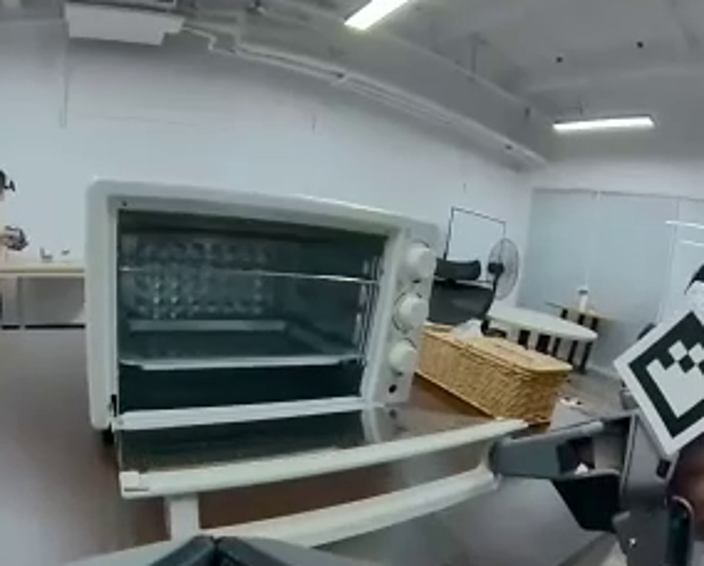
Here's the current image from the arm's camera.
So how far away from us is the white toaster oven near (x=259, y=314) in this picture (centimetres)?
64

Between the white toaster oven near (x=259, y=314) and the point at (x=524, y=368), how far is it (centimetres)?
44

Please give distance of the point at (x=529, y=343) from the point at (x=102, y=21). (Unit: centimetres)
411

Would you say the point at (x=489, y=68) or the point at (x=425, y=472) is farther from the camera?
point at (x=489, y=68)

Work out how far the point at (x=529, y=343) is from the camera's viewpoint. (Unit: centimetres)
263

